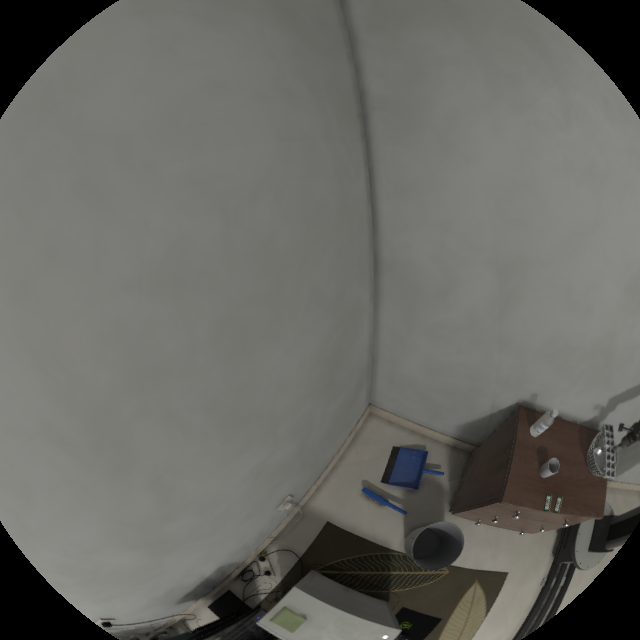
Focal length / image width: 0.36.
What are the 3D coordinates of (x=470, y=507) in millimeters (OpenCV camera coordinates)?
(652, 813, 590)

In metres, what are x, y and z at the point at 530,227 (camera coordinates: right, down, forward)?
(0.547, -0.241, 0.376)

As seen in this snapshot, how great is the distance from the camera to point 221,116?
0.209 metres

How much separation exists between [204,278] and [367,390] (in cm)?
109.4

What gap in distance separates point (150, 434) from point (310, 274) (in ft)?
1.457

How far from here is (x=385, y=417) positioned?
4.342 ft

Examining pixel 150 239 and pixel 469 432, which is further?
pixel 469 432

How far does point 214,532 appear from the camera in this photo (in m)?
0.426

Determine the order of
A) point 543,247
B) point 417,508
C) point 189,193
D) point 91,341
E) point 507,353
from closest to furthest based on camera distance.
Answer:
point 91,341 < point 189,193 < point 543,247 < point 507,353 < point 417,508

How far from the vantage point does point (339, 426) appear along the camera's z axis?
3.260 feet

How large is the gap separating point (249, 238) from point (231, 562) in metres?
1.275

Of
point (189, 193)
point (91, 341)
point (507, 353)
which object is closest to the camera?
point (91, 341)

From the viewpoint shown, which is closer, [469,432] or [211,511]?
[211,511]

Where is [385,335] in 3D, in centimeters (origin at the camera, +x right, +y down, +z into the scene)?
(27.8, 6.6, 93.7)

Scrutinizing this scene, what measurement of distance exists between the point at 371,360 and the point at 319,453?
1.655 feet

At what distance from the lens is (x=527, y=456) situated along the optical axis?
47.0cm

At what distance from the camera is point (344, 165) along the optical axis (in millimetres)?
472

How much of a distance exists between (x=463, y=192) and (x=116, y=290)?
2.406 feet

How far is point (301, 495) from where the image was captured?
2.984 feet

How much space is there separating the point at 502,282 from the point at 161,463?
0.927 m

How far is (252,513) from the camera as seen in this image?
1.890 ft

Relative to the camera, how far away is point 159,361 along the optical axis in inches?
10.30

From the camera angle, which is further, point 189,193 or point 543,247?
point 543,247
